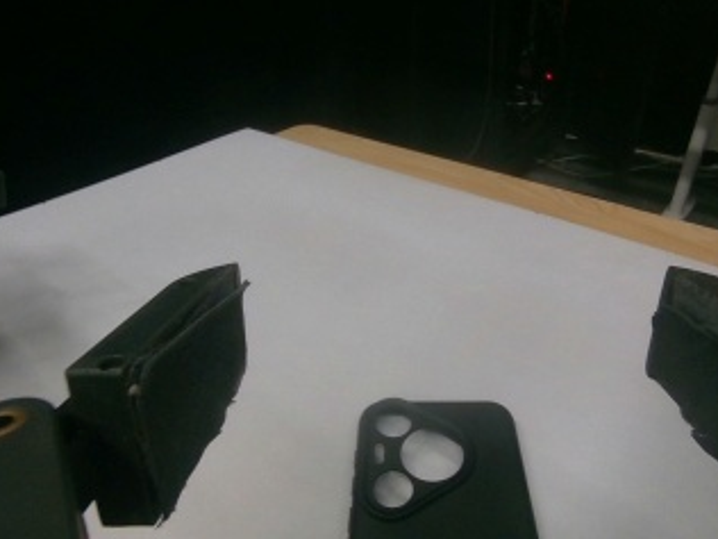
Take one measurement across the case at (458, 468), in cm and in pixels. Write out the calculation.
True span ≈ 7.5 cm
Edges: (355, 468), (521, 468)
Span in pixels = 521 − 355 = 166 px
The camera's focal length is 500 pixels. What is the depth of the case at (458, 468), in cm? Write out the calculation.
Depth = focal length × true span ÷ span in pixels = 500 × 7.5 ÷ 166 = 22.6 cm
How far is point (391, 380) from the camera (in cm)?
28.0
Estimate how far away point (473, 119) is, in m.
1.564
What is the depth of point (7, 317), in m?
0.336
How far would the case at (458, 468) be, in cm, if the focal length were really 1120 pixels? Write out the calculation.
Depth = focal length × true span ÷ span in pixels = 1120 × 7.5 ÷ 166 = 50.6 cm
